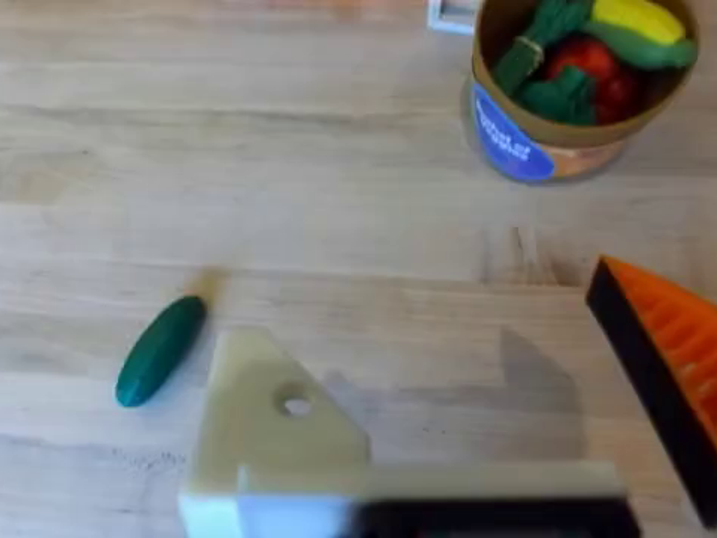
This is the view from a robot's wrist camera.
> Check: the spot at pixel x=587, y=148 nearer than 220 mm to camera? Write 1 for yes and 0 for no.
0
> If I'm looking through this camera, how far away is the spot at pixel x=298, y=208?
18.4 in
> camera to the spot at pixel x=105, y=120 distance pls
20.3 in
